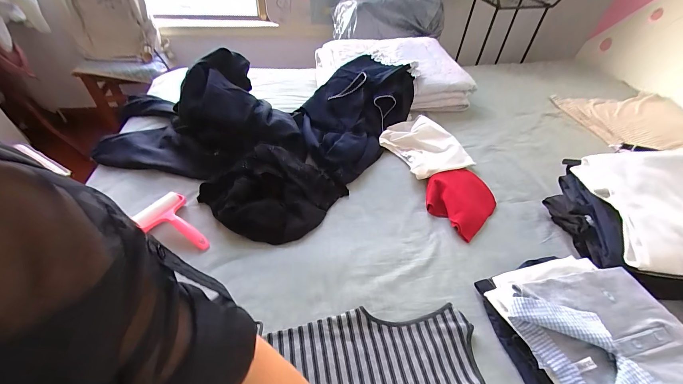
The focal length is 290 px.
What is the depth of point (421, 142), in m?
0.869
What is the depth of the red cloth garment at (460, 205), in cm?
74.6
